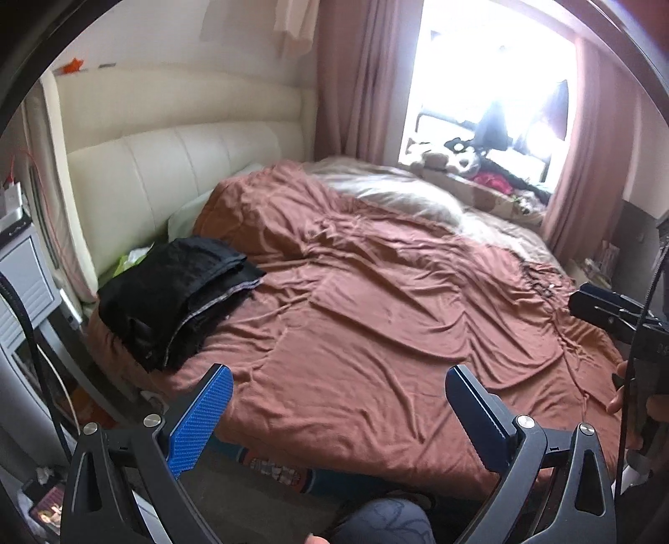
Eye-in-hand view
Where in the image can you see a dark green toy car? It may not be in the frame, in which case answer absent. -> absent
